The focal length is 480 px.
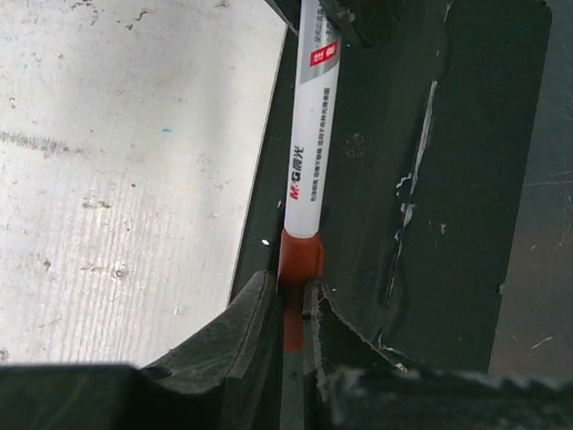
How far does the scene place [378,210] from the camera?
0.28 metres

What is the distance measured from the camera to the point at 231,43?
271mm

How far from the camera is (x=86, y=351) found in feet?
0.82

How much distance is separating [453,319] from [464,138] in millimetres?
109

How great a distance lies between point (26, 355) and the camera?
9.69 inches

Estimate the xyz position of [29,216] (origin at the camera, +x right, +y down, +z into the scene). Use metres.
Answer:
(-0.131, 0.001, 0.250)

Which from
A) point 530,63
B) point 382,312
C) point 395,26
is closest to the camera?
point 395,26

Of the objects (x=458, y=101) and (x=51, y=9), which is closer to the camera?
(x=51, y=9)

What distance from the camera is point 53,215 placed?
252mm

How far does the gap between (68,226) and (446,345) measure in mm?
221

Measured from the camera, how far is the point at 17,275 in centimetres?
24.8

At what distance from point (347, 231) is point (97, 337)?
0.477ft

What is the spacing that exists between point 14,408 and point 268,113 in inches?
9.82

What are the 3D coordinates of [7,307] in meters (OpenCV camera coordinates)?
(-0.141, 0.047, 0.246)

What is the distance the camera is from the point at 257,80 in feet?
0.89

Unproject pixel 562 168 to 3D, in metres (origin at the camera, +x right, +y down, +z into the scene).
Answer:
(0.175, -0.030, 0.295)

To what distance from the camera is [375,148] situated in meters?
0.28

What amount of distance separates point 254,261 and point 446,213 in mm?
117

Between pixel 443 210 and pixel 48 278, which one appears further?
pixel 443 210

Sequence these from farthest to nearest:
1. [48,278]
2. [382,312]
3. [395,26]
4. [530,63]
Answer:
1. [530,63]
2. [382,312]
3. [48,278]
4. [395,26]

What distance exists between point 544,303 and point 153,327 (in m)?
0.23

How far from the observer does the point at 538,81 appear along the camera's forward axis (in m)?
0.30

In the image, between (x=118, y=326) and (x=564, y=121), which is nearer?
(x=118, y=326)
